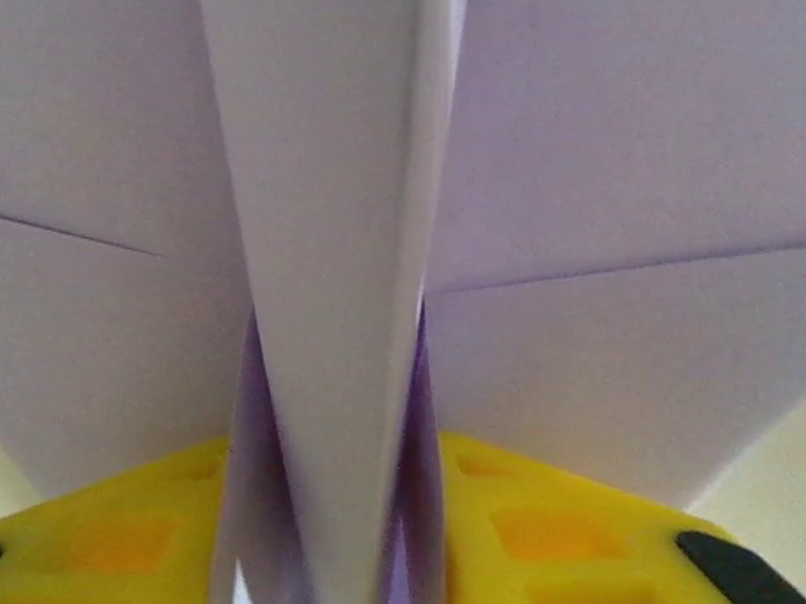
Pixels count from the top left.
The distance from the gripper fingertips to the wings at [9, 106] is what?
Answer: 63 mm.
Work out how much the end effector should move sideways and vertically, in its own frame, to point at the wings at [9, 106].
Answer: Left by 41 mm / up by 47 mm.
